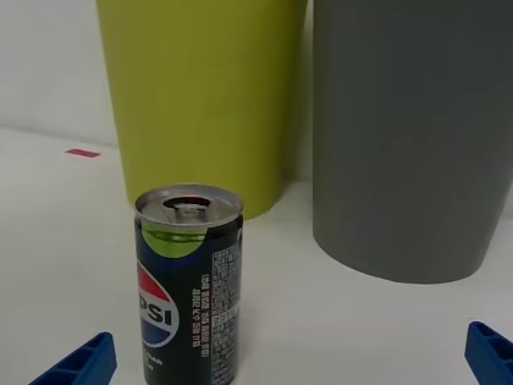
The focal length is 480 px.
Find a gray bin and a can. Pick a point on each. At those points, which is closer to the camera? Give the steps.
Gray bin: pixel (424, 108), depth ≈ 31.9 cm
Can: pixel (188, 254), depth ≈ 21.6 cm
Compare the depths: 21.6 < 31.9
Answer: can
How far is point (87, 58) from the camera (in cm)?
63.0
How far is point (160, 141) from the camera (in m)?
0.419
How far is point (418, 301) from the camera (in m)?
0.357
